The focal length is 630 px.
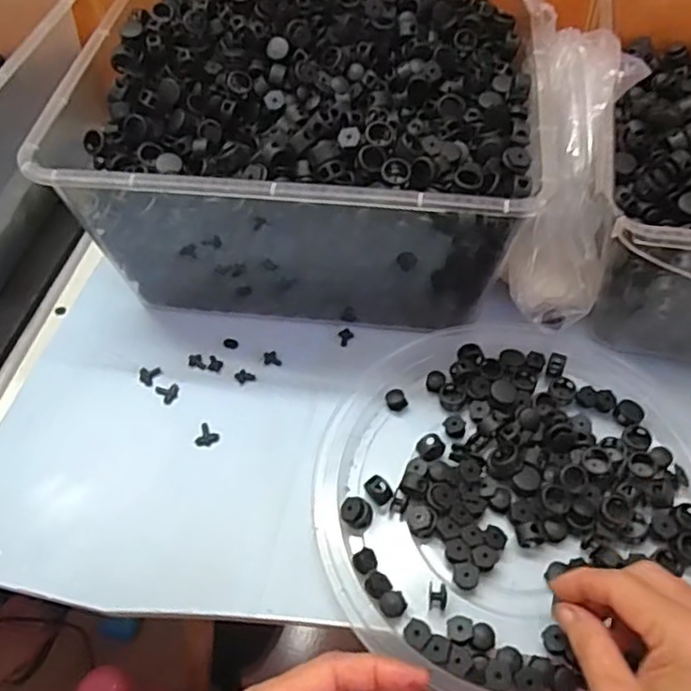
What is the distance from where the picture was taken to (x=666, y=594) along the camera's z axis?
0.892 ft

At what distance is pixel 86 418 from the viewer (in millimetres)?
418

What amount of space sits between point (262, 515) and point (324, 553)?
0.049m

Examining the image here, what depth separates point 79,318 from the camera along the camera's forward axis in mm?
467

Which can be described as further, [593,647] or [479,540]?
[479,540]

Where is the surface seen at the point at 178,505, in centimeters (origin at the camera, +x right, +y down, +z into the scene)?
(-10.3, 9.9, 39.2)

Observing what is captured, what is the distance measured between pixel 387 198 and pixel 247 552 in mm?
218

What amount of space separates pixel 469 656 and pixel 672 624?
0.107 metres

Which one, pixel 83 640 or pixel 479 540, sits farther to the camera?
pixel 83 640

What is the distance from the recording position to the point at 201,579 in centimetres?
36.5

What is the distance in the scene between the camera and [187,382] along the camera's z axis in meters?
0.437

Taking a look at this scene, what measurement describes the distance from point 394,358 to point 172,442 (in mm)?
158

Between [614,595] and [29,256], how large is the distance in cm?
54.1

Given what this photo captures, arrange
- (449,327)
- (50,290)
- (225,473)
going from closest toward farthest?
1. (225,473)
2. (449,327)
3. (50,290)

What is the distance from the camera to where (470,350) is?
1.391ft

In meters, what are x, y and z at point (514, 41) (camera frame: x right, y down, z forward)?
(0.121, -0.217, 0.446)

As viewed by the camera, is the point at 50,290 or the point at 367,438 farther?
the point at 50,290

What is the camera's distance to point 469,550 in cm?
35.4

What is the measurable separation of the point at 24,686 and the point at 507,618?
0.911m

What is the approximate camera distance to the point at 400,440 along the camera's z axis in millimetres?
407

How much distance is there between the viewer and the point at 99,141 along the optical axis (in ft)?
1.311

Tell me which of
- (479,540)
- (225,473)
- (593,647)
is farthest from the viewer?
(225,473)

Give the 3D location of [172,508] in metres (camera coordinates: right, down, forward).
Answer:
(-0.106, 0.100, 0.391)
